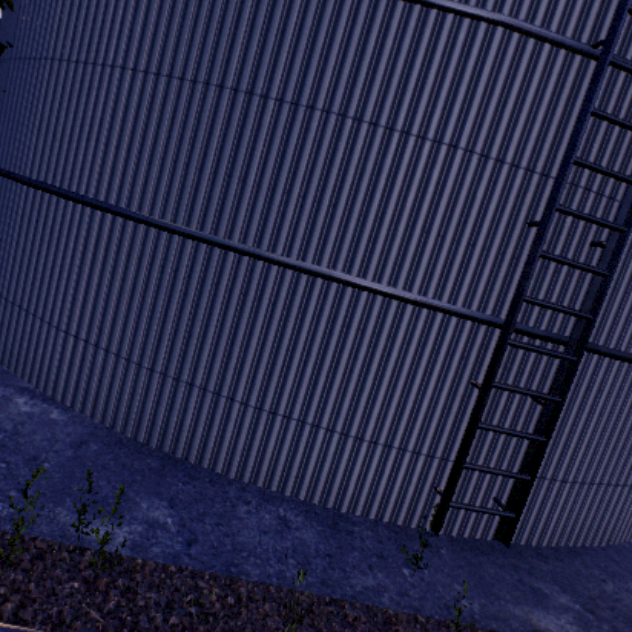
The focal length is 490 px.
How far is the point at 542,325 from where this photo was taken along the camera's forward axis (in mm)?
6057

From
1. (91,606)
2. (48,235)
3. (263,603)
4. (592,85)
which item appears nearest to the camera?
(91,606)

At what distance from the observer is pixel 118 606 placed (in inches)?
143

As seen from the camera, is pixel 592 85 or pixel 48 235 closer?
pixel 592 85

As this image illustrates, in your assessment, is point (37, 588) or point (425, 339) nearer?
point (37, 588)

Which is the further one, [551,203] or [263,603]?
[551,203]

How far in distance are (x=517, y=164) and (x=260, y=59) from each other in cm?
316

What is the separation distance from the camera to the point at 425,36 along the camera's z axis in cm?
533

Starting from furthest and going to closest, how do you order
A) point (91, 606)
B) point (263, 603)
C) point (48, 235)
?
1. point (48, 235)
2. point (263, 603)
3. point (91, 606)

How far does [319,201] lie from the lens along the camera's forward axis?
5.62 meters

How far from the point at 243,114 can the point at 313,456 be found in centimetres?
418

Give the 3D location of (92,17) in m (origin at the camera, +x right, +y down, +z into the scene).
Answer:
(-2.97, -3.95, 6.31)

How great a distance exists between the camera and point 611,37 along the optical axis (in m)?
5.10

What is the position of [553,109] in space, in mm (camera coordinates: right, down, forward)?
(2606, -2288, 5540)

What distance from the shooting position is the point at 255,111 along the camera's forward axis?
5621 mm

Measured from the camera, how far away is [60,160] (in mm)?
6628

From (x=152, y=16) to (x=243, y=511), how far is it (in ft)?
19.7

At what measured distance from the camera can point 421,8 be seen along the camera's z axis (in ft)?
17.3

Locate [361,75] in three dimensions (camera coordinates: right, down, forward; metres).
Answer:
(0.48, -2.65, 5.41)

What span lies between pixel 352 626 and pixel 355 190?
169 inches

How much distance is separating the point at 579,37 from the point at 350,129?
2631mm

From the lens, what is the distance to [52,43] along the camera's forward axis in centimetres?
670

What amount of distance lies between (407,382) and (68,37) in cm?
648
